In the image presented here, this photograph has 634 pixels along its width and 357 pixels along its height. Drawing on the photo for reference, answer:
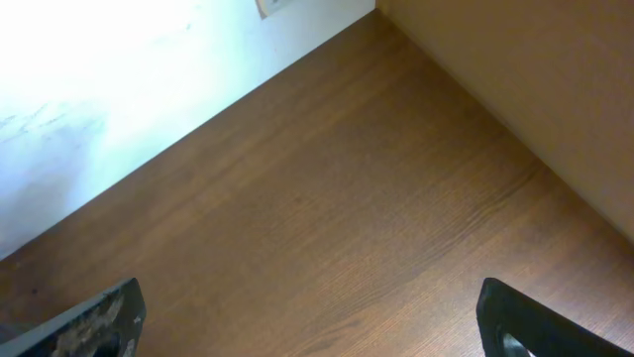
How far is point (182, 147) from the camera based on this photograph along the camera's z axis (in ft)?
1.872

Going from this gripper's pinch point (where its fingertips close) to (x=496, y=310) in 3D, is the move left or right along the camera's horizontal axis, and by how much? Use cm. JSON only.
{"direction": "right", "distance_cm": 4.9}

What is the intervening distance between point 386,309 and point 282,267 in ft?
0.532

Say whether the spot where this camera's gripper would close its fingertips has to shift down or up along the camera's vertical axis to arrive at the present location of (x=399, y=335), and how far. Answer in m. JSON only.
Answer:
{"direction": "down", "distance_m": 0.184}

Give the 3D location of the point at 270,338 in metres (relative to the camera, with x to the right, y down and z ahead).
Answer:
(-0.062, 0.230, 0.457)

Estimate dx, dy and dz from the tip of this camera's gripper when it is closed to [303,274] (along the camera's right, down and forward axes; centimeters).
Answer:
(-1.5, 11.0, 38.5)

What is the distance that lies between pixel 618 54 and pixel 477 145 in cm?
20.8

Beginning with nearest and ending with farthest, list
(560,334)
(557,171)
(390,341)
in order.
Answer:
(560,334) < (390,341) < (557,171)

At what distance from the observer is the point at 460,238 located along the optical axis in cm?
47.4

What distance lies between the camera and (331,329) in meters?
0.453

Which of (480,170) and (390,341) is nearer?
(390,341)

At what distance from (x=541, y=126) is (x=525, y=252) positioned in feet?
0.606

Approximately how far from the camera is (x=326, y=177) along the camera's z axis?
526mm

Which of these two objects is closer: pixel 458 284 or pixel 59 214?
pixel 458 284

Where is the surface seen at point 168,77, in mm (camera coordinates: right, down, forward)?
(-209, -143, 460)

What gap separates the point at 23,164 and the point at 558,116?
2.367 ft

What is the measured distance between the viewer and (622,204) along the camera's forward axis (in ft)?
1.404

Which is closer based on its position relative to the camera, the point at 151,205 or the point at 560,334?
the point at 560,334

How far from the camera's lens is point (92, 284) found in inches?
19.97

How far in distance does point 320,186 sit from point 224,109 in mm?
232

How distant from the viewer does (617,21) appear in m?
0.316

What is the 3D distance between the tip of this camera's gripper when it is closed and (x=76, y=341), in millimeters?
57

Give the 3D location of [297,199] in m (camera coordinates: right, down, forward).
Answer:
(-0.026, 0.036, 0.518)

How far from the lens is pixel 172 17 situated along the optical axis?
39.4cm

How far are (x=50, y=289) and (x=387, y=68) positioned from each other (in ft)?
2.217

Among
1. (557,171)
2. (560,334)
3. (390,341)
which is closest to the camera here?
(560,334)

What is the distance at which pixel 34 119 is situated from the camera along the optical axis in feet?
1.271
